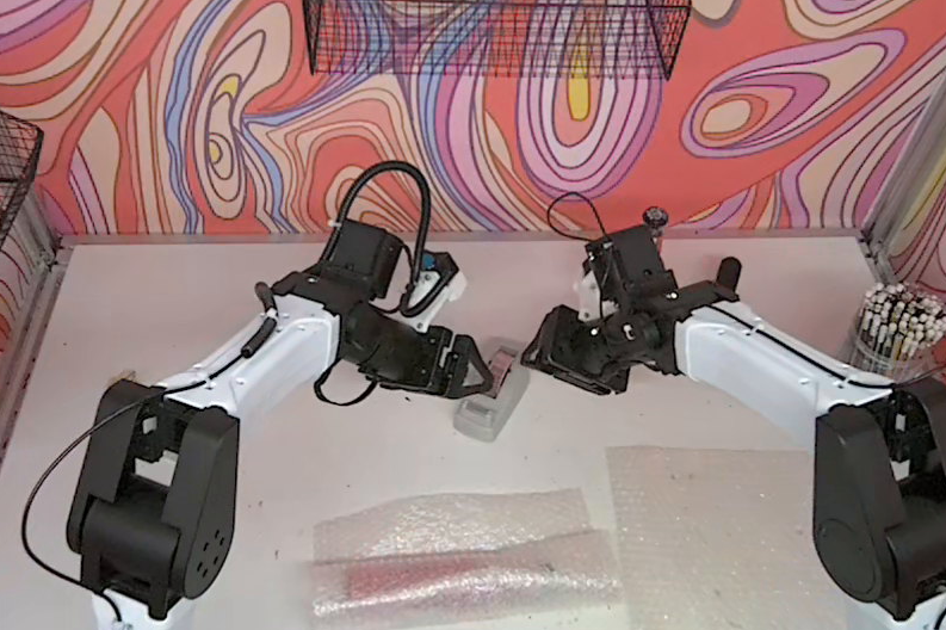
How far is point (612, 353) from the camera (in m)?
0.843
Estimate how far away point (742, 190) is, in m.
1.222
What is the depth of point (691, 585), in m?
0.908
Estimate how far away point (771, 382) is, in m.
0.626
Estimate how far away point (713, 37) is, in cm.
103.9
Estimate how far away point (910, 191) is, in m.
1.191
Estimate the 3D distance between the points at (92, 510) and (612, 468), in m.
0.612
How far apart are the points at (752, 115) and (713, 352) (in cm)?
56.0
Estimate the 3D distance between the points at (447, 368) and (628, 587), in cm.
29.9
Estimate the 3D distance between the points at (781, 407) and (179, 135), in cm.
83.3
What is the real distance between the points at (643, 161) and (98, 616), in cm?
88.5
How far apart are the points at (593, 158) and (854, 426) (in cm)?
68.8
